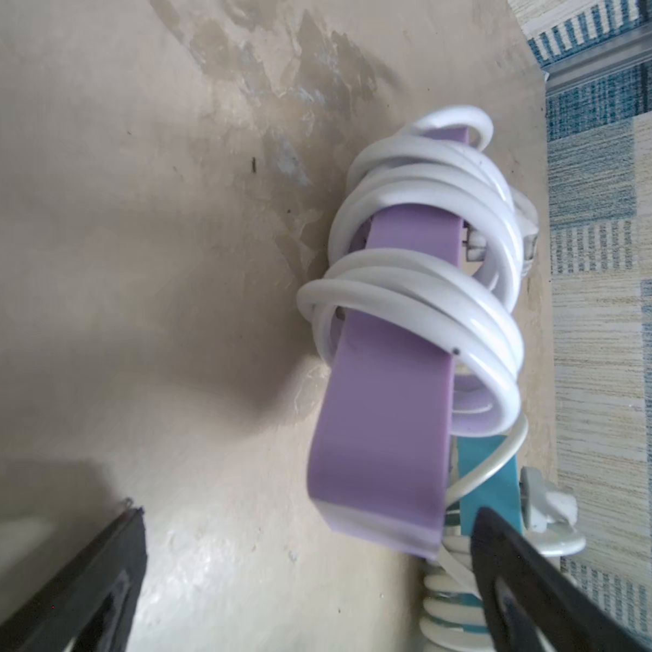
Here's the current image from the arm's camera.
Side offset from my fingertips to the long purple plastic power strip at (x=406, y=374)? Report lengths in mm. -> 25 right
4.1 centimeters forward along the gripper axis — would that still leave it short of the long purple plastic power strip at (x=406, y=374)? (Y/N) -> N
